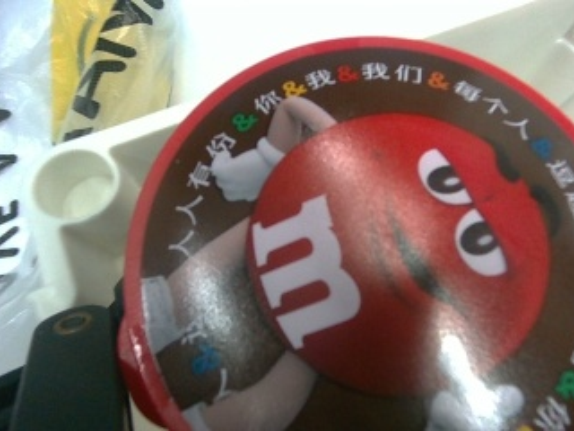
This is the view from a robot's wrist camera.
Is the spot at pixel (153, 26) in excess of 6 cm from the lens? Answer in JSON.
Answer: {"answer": true}
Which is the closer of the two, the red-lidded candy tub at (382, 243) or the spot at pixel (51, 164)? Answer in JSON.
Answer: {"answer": "red-lidded candy tub at (382, 243)"}
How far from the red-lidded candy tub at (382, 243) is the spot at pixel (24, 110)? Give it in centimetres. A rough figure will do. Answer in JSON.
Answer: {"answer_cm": 19}
